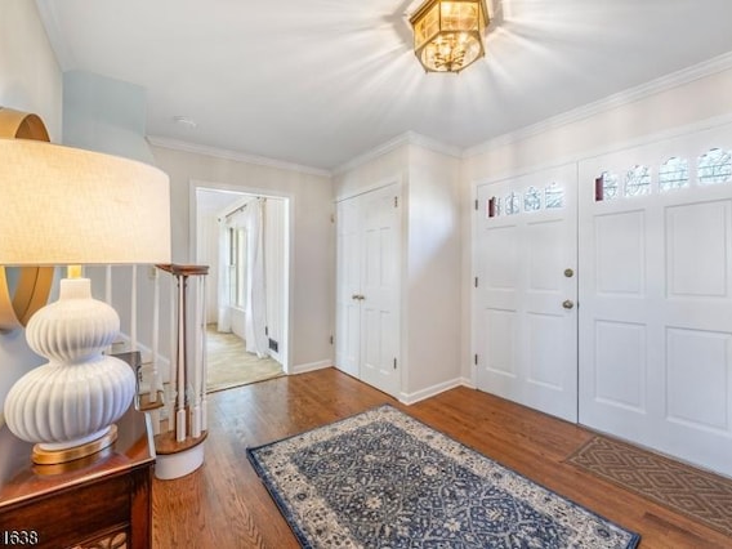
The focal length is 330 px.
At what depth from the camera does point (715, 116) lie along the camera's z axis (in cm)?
181

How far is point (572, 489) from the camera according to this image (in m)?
1.71

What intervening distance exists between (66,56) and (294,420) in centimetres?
267

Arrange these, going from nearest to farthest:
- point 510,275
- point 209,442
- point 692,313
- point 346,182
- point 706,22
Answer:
point 706,22
point 692,313
point 209,442
point 510,275
point 346,182

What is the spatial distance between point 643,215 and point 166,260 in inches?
105

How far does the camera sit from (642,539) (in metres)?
1.39

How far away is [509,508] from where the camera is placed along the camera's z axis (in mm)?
1582

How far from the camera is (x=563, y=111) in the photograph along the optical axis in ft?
7.83

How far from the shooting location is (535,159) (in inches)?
104

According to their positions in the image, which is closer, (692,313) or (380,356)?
(692,313)

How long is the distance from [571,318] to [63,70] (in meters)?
3.70

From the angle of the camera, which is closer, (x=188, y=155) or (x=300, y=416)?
(x=300, y=416)

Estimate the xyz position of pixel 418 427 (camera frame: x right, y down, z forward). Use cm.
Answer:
(39, 112, 239)

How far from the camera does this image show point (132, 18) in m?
1.62

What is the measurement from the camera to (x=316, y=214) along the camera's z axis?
386 centimetres

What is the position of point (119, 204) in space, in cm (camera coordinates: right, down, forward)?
(-55, -16, 76)

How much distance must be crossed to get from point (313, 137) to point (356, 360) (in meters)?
2.25

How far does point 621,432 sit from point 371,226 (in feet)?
8.46

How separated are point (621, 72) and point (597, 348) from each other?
1.80m

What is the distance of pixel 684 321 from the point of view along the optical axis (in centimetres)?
191

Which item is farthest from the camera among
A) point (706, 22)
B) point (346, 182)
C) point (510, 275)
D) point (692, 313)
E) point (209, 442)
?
point (346, 182)

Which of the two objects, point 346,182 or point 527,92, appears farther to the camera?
point 346,182

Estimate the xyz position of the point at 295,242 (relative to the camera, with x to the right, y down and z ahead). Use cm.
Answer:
(-78, -35, 371)
